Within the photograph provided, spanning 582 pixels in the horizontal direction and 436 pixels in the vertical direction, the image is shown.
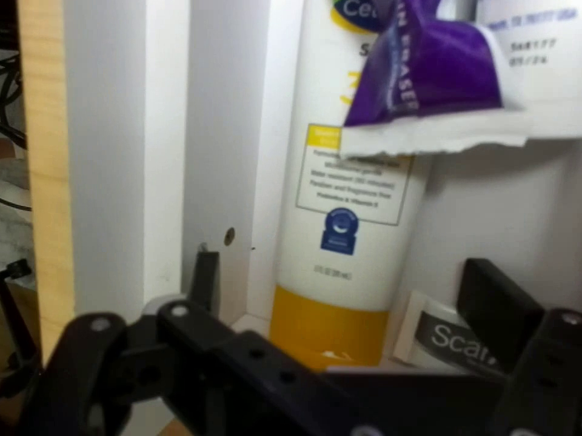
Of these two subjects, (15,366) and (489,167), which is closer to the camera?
(489,167)

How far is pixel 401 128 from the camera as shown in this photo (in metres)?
0.136

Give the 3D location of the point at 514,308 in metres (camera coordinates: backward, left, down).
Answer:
(-0.133, -0.064, 0.026)

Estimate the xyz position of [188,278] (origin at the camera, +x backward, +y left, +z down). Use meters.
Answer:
(-0.162, 0.038, 0.023)

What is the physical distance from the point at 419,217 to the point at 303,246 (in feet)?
0.142

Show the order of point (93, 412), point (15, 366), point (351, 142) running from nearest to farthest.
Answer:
point (93, 412)
point (351, 142)
point (15, 366)

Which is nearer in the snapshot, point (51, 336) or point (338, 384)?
point (338, 384)

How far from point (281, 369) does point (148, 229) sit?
0.306ft

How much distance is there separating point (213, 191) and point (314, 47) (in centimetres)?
6.2

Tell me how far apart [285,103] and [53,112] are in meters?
0.086

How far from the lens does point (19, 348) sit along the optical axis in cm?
124.3

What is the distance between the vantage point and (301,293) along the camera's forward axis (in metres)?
0.170

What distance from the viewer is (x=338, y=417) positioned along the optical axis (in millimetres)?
73

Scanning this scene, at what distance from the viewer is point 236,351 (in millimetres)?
91

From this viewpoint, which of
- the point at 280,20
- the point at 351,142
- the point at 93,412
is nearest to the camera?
the point at 93,412

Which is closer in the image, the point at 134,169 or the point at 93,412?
the point at 93,412

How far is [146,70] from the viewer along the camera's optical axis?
147mm

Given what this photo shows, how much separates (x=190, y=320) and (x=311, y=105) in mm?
88

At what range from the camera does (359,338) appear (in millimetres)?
170

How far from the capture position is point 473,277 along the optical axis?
6.14 inches

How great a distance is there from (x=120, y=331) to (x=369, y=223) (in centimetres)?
9.2

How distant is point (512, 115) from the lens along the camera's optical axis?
121 millimetres

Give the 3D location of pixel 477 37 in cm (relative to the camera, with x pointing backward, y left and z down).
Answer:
(-11.8, -4.8, -4.7)
